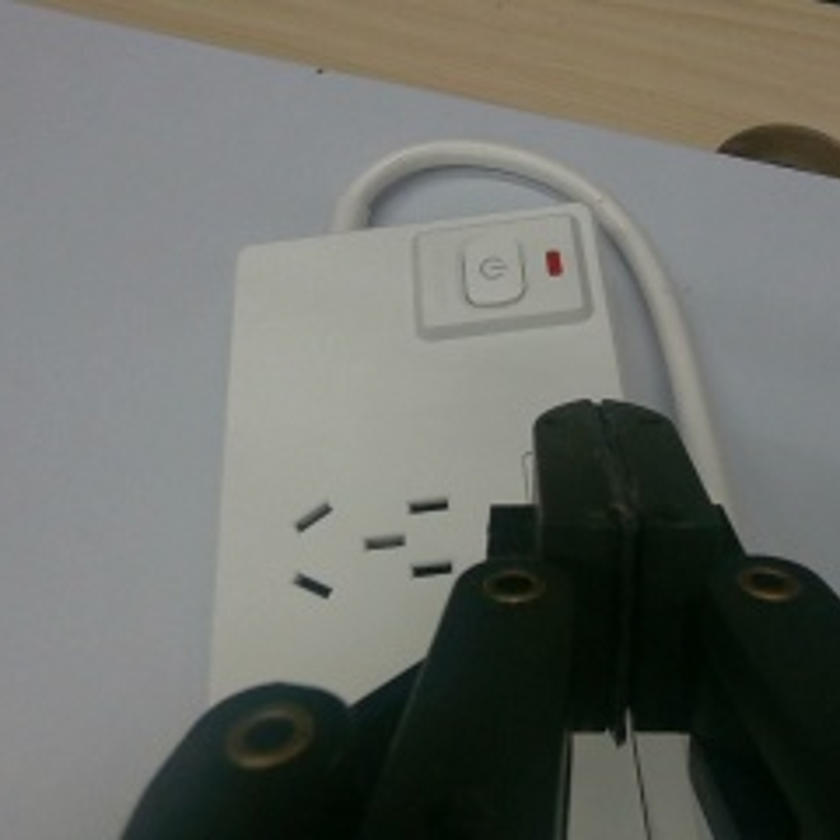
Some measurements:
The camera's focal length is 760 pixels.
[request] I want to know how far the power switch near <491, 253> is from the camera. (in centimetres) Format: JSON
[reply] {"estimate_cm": 17.1}
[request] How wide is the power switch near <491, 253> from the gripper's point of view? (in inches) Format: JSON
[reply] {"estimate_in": 0.5}
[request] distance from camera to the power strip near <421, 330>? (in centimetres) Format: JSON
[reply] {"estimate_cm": 16.6}
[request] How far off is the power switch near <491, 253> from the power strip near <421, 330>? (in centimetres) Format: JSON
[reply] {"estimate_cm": 2.4}
